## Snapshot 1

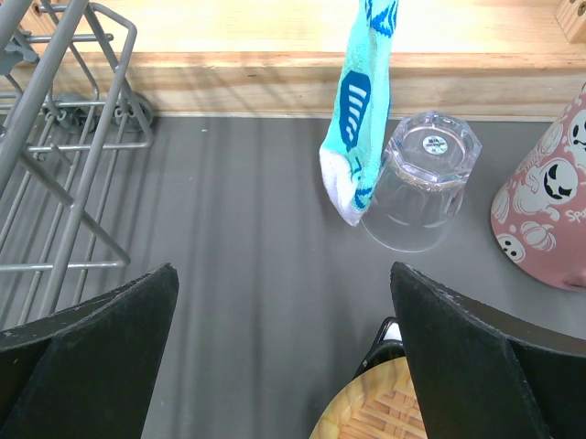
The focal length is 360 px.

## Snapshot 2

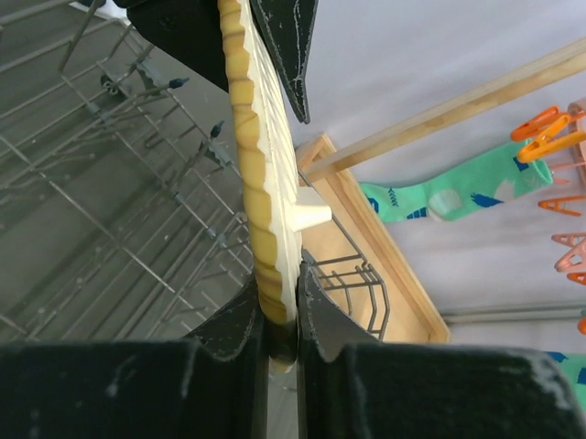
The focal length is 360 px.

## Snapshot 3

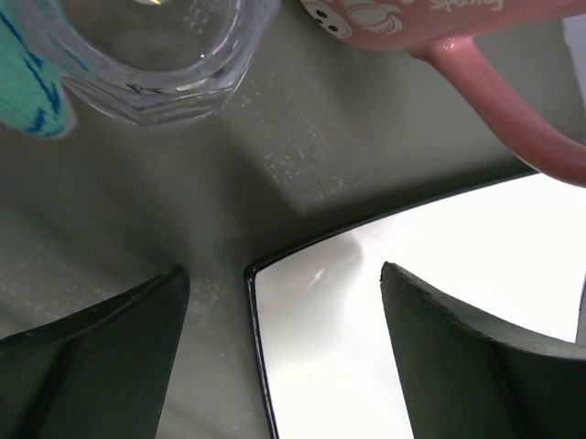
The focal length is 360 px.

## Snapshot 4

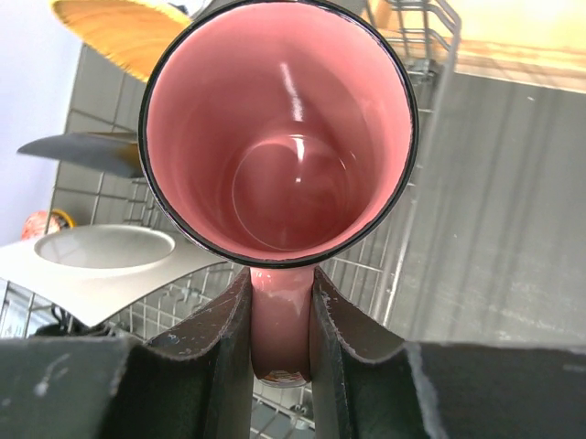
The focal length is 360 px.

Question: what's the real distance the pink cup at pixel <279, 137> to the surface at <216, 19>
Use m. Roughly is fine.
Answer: About 0.06 m.

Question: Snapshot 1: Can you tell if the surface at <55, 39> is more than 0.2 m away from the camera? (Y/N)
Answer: N.

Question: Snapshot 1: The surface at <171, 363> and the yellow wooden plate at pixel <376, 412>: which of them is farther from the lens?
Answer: The surface at <171, 363>.

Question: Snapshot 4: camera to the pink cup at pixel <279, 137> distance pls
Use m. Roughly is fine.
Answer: About 0.17 m.

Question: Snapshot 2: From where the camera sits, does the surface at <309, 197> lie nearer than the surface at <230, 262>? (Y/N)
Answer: Y.

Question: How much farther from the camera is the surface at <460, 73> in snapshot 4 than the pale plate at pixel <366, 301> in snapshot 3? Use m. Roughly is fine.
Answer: 0.25 m.

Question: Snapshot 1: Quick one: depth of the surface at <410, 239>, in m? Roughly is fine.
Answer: About 0.23 m.

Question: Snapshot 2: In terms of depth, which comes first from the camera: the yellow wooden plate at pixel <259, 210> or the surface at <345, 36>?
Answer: The yellow wooden plate at pixel <259, 210>.

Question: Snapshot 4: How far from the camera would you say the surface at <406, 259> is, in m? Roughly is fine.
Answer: About 0.45 m.

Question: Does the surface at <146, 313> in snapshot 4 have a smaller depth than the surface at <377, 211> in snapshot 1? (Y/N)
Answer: N.

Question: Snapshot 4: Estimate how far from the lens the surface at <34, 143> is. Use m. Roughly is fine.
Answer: About 0.40 m.

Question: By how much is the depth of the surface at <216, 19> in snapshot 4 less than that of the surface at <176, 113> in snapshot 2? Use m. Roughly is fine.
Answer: 0.38 m.

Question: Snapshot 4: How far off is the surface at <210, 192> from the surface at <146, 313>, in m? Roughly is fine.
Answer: About 0.53 m.

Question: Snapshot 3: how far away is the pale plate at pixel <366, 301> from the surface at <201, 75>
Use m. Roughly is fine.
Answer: About 0.13 m.

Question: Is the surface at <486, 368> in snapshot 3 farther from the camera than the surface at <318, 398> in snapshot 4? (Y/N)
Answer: N.

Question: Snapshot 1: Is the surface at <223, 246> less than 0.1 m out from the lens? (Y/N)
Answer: N.

